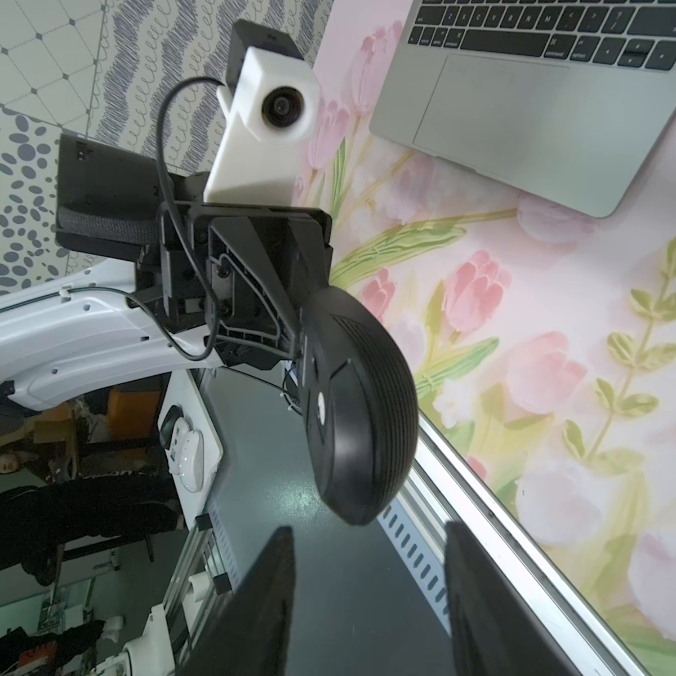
### What move in the plane at right angles to the fingers makes the tool tip face the laptop head-on?
A. right: 14.1 cm and down: 11.2 cm B. left: 14.1 cm and up: 11.2 cm C. left: 14.1 cm and down: 11.2 cm D. right: 14.1 cm and up: 11.2 cm
D. right: 14.1 cm and up: 11.2 cm

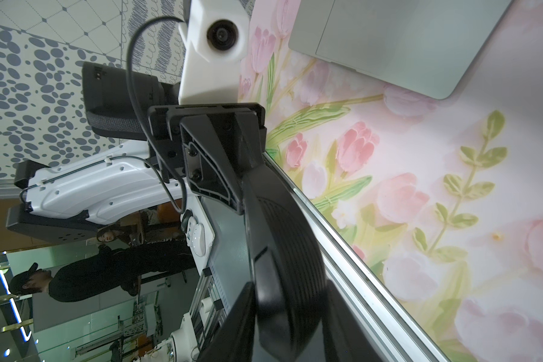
### What move in the plane at right angles to the fingers makes the tool tip face the laptop head-on?
A. right: 15.1 cm and up: 11.3 cm B. left: 15.1 cm and down: 11.3 cm C. left: 15.1 cm and up: 11.3 cm D. right: 15.1 cm and down: 11.3 cm
A. right: 15.1 cm and up: 11.3 cm

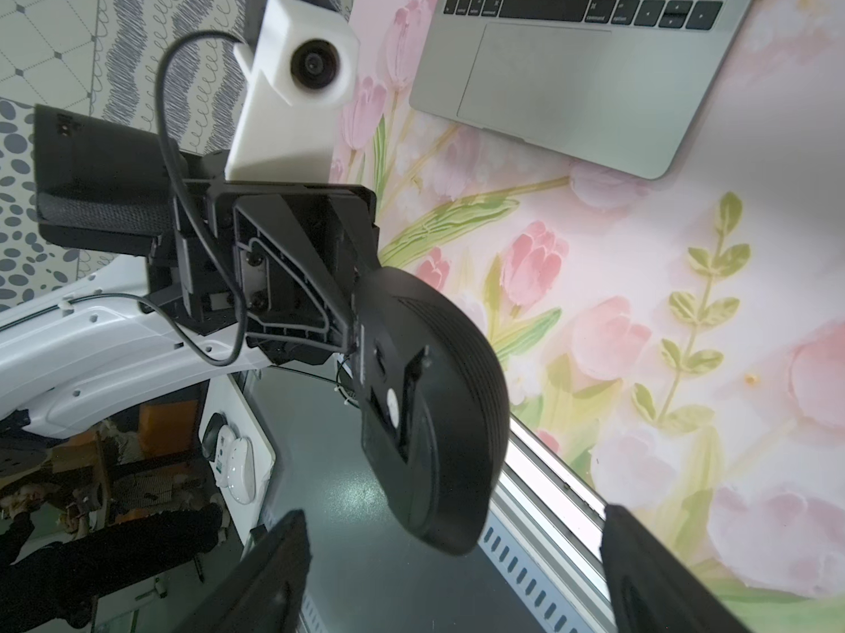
### What move in the plane at right angles to the fingers makes the tool tip face the laptop head-on?
A. right: 10.3 cm and down: 11.7 cm B. left: 10.3 cm and down: 11.7 cm C. left: 10.3 cm and up: 11.7 cm D. right: 10.3 cm and up: 11.7 cm
D. right: 10.3 cm and up: 11.7 cm

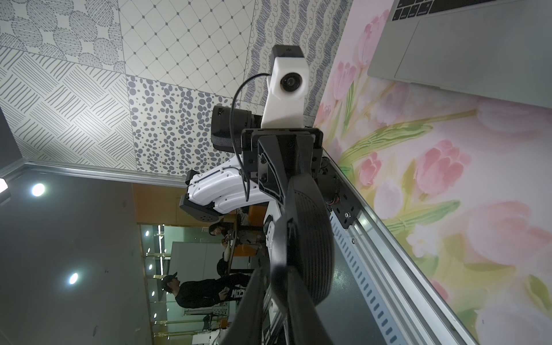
### What move in the plane at right angles to the fingers makes the tool tip face the laptop head-on?
A. left: 24.9 cm and up: 10.7 cm B. right: 24.9 cm and down: 10.7 cm C. left: 24.9 cm and down: 10.7 cm D. right: 24.9 cm and up: 10.7 cm
D. right: 24.9 cm and up: 10.7 cm

